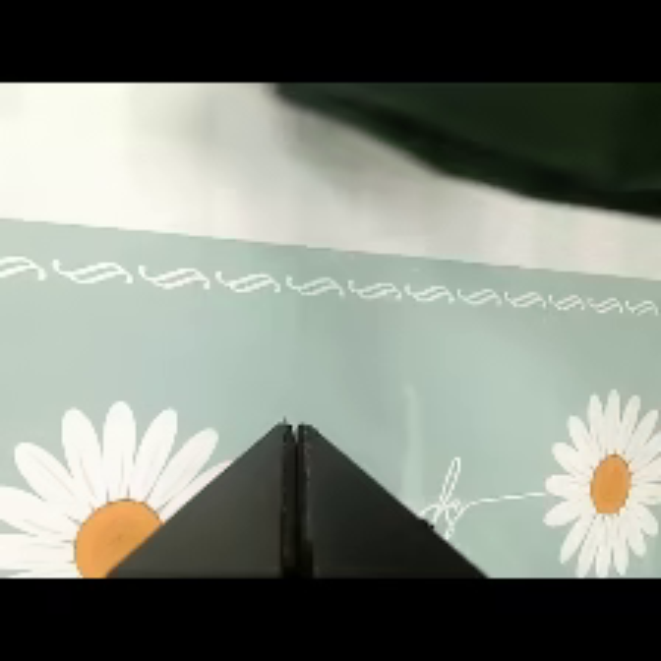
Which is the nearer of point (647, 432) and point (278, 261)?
point (278, 261)

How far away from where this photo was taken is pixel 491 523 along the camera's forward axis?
0.401m

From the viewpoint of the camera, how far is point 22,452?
0.911 feet

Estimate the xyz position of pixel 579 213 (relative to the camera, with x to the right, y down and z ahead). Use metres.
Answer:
(0.162, -0.076, 0.422)

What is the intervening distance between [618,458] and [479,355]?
0.136 m

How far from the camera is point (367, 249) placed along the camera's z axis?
0.351 meters

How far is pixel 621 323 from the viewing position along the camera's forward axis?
445 millimetres

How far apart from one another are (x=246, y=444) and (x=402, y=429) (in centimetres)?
8.8

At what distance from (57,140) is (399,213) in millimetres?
167

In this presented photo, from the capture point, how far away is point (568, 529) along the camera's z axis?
43.1 centimetres

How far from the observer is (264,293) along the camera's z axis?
325 mm

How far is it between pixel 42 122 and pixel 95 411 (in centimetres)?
11.6

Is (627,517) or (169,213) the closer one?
(169,213)

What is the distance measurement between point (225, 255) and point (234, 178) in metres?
0.034

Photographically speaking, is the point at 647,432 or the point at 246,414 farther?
the point at 647,432

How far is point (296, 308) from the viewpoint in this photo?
33.4cm

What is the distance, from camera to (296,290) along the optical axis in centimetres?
33.3

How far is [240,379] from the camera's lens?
0.322m

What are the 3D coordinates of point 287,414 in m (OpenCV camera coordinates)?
(-0.010, 0.034, 0.334)

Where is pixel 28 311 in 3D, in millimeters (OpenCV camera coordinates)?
(-109, -12, 276)
